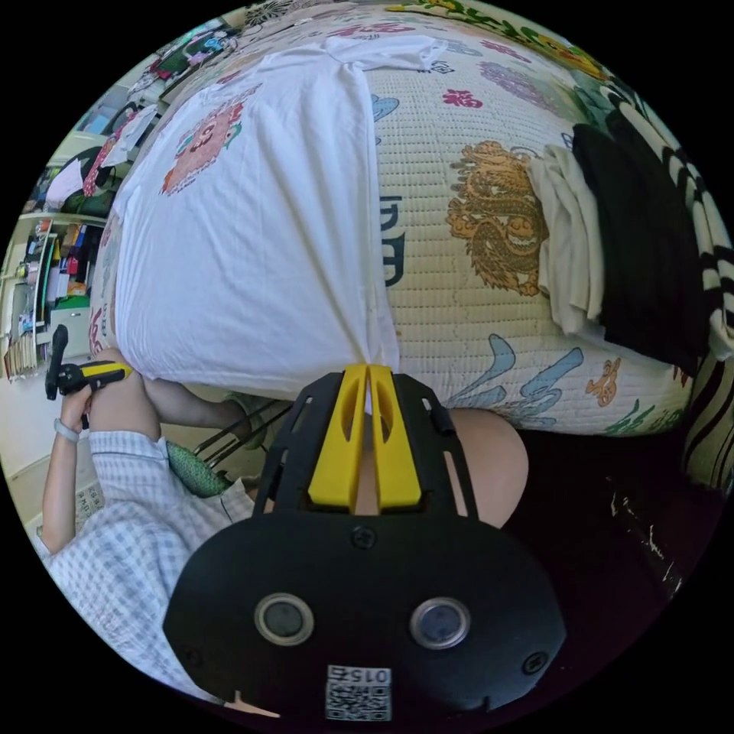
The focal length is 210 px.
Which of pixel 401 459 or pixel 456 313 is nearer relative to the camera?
pixel 401 459

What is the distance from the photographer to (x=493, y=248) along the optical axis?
0.461 ft

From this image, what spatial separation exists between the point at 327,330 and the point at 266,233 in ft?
0.41

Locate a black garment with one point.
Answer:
[642, 251]

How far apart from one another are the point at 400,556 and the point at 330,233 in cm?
21.6

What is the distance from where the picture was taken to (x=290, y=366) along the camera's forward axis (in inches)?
8.05

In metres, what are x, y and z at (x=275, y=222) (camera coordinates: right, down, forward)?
(-0.095, -0.153, 0.172)

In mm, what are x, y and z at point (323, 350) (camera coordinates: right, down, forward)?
(-43, -23, 194)

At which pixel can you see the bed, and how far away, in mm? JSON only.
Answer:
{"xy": [459, 251], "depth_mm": 148}

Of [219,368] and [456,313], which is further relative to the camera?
[219,368]

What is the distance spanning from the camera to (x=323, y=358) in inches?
7.74

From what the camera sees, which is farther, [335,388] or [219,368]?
[219,368]

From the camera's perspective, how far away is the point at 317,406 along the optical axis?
0.09 metres

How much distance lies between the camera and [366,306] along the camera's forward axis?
0.574ft

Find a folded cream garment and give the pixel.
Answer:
(569, 244)

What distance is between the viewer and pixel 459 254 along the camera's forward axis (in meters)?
0.15

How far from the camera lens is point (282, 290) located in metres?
0.19

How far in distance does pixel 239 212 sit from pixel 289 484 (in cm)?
27.5

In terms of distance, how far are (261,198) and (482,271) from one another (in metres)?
0.24

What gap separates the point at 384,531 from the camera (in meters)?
0.05
